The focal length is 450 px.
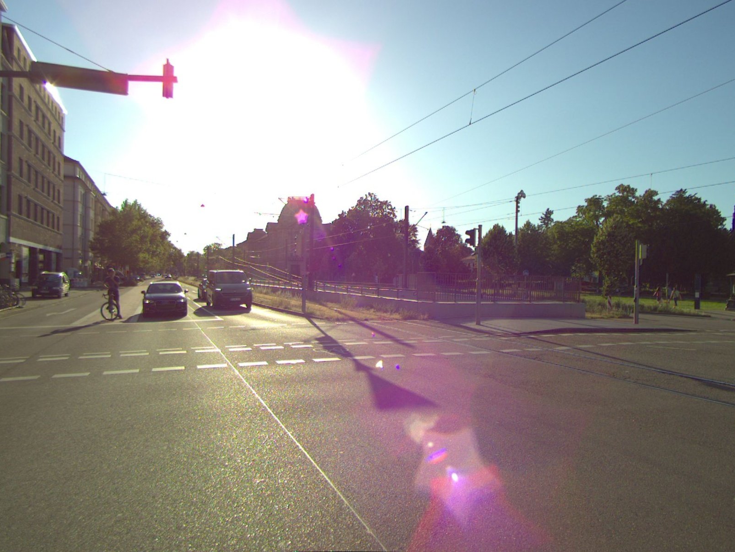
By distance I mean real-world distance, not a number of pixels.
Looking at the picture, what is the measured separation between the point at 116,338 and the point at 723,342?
51.3ft

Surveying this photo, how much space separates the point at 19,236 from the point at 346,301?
110 feet

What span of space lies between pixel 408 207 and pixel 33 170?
121ft

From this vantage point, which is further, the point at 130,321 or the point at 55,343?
the point at 130,321

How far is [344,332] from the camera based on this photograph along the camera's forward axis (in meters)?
12.4

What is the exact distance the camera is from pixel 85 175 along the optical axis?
245 ft

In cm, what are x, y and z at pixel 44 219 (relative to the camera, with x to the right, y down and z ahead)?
(-3513, -587, 4768)

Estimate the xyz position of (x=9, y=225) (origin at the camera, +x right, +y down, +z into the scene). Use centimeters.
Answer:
(-2947, -402, 3604)

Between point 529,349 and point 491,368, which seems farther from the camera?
point 529,349

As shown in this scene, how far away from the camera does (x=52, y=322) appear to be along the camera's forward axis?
1507 centimetres

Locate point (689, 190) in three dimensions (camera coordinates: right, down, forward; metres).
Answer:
(48.08, -12.23, 69.87)

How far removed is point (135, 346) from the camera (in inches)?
385

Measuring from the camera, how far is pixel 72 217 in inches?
2554

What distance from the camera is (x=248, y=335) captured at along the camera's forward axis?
11642 millimetres

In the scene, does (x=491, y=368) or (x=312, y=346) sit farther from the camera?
(x=312, y=346)

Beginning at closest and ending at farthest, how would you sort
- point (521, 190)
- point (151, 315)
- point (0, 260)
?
point (151, 315) < point (0, 260) < point (521, 190)

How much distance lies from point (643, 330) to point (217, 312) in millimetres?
15714

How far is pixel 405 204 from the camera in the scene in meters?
36.1

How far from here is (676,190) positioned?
71240mm

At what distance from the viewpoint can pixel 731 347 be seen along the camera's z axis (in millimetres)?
10963

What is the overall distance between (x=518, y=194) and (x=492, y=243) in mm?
9896

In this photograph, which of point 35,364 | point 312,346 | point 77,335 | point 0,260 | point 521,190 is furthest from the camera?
point 521,190

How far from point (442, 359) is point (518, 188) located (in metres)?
52.5
